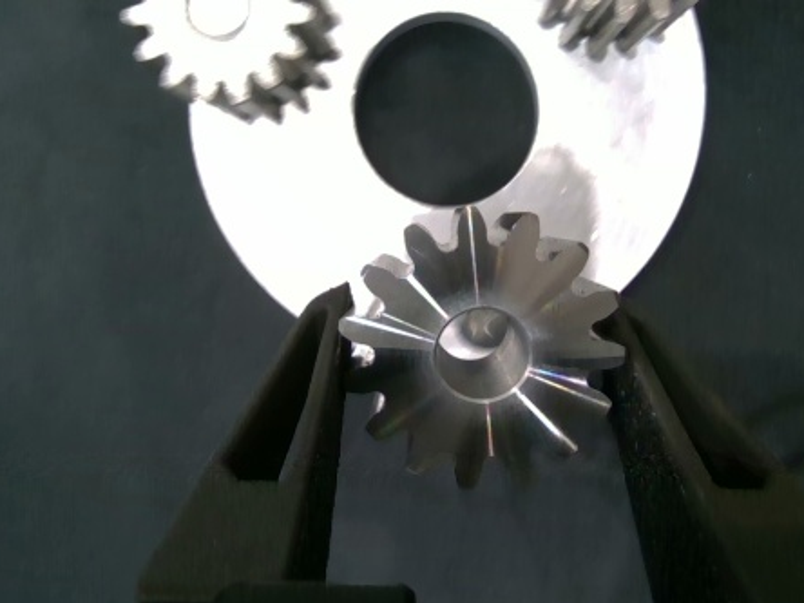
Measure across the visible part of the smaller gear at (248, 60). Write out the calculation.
True span ≈ 4.7 cm
Edges: (140, 60), (328, 60)
Span in pixels = 328 − 140 = 188 px
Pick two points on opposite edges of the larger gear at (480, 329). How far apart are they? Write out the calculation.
True span ≈ 4.4 cm
Edges: (458, 211), (506, 463)
Span in pixels = √((506 − 458)² + (463 − 211)²) = 257 px
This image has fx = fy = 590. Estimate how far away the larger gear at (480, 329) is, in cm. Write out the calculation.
Distance = focal length × true span / span in pixels = 590 × 4.4 / 257 = 10.1 cm
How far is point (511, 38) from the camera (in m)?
0.161
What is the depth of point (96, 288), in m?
0.177
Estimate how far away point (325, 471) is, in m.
0.087
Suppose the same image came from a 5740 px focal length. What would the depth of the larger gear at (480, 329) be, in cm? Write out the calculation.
Distance = focal length × true span / span in pixels = 5740 × 4.4 / 257 = 98.3 cm
